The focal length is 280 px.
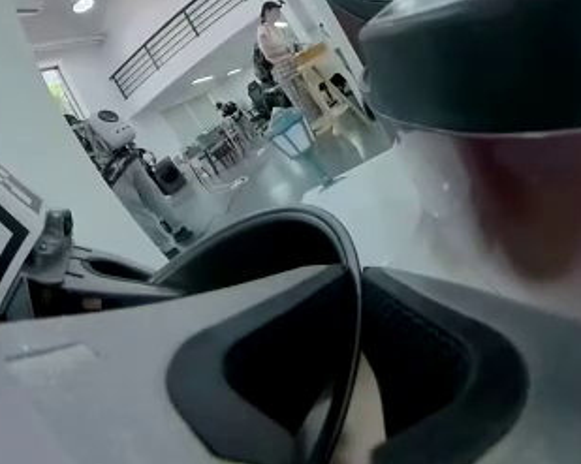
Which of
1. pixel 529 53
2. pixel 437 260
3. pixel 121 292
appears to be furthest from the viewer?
pixel 437 260

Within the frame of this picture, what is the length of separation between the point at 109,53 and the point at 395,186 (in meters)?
7.435

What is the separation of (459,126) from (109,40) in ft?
24.821

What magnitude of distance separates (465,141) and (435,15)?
37 mm

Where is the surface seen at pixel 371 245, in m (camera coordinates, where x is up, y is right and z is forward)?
(-0.019, 0.098, 0.351)

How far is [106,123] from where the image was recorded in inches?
90.83

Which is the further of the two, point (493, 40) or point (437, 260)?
point (437, 260)

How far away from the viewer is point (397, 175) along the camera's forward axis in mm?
423

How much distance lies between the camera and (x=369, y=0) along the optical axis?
24.6 cm

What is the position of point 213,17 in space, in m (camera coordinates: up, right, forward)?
(4.118, -1.811, 4.685)

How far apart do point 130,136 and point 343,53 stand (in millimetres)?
2047

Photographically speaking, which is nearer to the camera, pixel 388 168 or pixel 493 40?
pixel 493 40

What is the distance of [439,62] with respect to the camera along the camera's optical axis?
5.4 cm

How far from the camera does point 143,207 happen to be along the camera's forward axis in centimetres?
274.0

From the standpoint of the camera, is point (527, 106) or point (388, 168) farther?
point (388, 168)

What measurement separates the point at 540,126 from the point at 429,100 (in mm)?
33

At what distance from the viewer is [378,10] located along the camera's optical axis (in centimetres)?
25.0

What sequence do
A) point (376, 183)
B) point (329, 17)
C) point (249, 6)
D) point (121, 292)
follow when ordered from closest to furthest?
1. point (121, 292)
2. point (376, 183)
3. point (329, 17)
4. point (249, 6)

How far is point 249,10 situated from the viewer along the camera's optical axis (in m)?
4.466

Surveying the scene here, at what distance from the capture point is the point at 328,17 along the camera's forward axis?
1783mm

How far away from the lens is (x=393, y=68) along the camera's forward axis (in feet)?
0.240

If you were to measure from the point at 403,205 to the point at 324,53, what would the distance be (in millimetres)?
2196

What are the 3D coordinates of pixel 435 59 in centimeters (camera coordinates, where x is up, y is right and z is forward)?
(4.1, 3.5, 5.4)
